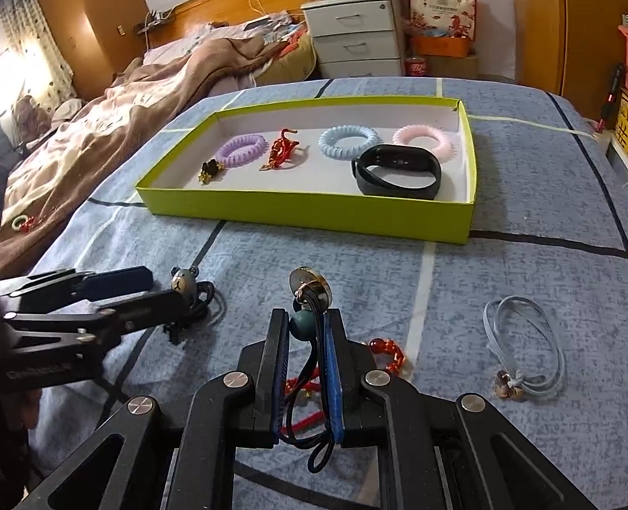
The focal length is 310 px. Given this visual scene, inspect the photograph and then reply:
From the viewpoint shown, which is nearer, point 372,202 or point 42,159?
point 372,202

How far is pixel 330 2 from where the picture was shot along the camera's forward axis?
3.200 feet

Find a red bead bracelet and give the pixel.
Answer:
[388,352]

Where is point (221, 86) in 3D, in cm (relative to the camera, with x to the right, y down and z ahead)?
(-26.7, -48.7, 77.9)

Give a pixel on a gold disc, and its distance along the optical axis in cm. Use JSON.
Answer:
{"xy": [314, 283], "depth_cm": 12.4}

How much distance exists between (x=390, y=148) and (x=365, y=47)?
1.214 meters

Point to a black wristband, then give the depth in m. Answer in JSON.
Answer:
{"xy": [398, 170], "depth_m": 0.229}

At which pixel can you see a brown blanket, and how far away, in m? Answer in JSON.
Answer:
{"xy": [143, 114], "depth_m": 0.700}

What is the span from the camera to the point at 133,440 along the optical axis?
0.161ft

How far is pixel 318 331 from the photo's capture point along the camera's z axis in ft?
0.349

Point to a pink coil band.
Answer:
(424, 140)

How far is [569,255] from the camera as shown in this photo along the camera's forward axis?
14.6cm

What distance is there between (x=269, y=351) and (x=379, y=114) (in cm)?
25.8

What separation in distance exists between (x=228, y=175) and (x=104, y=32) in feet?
7.633

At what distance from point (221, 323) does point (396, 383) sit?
0.127m

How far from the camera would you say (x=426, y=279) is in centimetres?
16.6

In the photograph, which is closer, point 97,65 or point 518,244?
point 518,244

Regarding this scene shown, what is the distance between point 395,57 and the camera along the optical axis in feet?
3.628

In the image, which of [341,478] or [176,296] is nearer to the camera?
[341,478]

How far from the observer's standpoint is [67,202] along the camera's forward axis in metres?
0.493

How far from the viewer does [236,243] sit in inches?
8.44

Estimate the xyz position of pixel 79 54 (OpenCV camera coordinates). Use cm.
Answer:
(-182.9, -155.3, 152.2)
